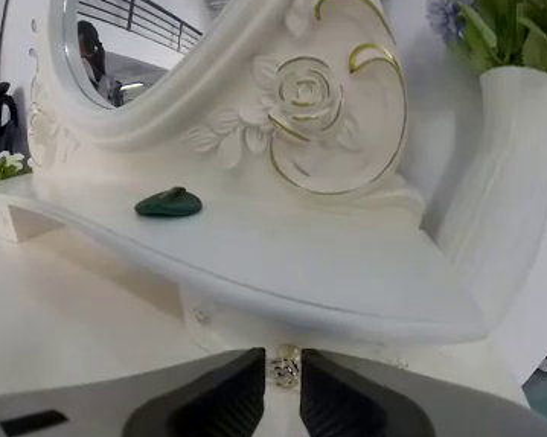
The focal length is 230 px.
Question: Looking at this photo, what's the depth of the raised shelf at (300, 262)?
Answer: approximately 12 centimeters

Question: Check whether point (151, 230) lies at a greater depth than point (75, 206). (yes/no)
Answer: no

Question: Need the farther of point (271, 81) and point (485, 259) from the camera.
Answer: point (271, 81)

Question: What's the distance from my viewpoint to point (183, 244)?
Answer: approximately 13 centimeters

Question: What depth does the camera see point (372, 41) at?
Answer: approximately 16 centimeters

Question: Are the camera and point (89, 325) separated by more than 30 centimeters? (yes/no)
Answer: no

